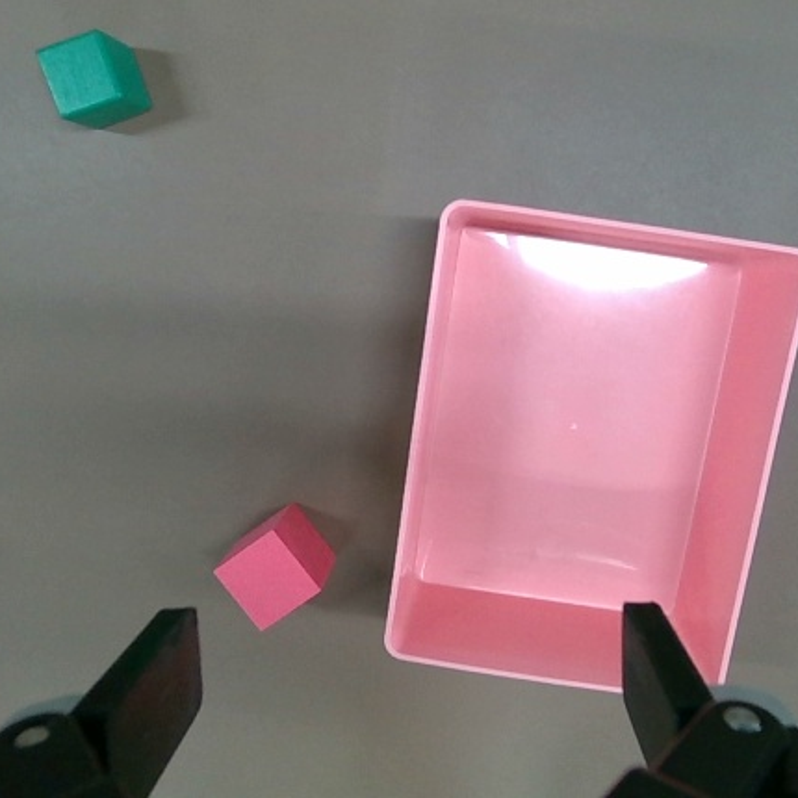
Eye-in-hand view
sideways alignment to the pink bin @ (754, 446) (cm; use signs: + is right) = 21.7
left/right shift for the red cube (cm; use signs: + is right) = -12.4
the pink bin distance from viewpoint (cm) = 49.3
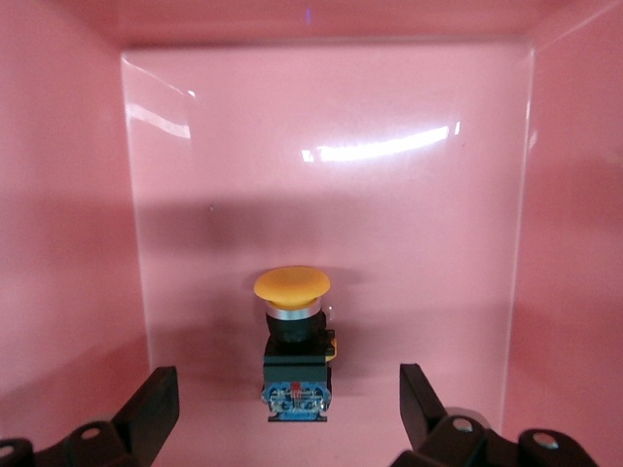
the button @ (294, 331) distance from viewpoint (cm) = 19.2
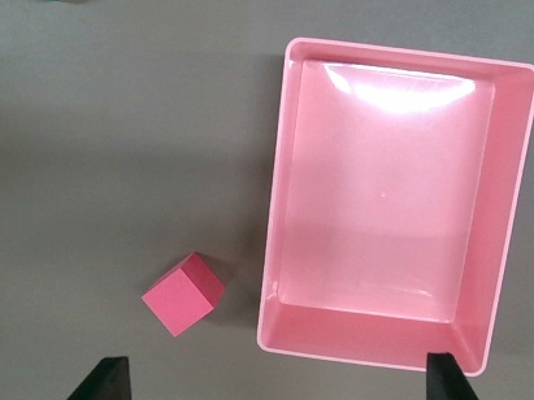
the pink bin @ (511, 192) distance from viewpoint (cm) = 49.2
